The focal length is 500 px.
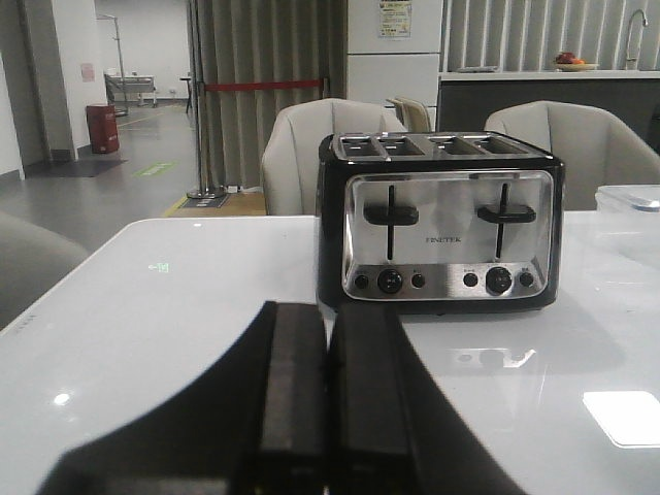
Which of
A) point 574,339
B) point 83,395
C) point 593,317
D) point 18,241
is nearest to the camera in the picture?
point 83,395

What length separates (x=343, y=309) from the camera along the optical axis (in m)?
0.11

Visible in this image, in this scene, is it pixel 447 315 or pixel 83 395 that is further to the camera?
pixel 447 315

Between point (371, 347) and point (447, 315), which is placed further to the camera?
point (447, 315)

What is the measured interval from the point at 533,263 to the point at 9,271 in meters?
0.66

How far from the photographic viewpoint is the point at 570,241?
80.3cm

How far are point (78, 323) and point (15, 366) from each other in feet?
0.28

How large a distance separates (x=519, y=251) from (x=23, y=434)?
476 mm

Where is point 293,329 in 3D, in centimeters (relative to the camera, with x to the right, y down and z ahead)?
(-0.8, 2.2, 10.6)

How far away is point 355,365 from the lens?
0.09m

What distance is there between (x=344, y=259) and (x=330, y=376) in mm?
438

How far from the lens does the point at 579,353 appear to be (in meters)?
0.49

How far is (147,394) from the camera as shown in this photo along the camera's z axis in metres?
0.44

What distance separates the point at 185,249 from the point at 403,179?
1.358 ft

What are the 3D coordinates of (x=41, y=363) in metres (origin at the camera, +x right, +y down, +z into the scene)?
(-0.274, 0.132, 0.484)

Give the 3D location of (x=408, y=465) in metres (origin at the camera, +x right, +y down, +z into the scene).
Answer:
(0.011, 0.033, 0.070)

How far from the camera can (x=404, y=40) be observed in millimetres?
3242

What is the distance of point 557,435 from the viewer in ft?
1.27

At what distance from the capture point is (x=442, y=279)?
0.54 meters

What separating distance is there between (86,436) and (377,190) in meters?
0.33

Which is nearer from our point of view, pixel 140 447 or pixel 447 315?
pixel 140 447

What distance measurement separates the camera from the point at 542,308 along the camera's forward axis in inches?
22.97

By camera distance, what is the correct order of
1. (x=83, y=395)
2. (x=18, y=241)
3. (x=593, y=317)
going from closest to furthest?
(x=83, y=395) → (x=593, y=317) → (x=18, y=241)
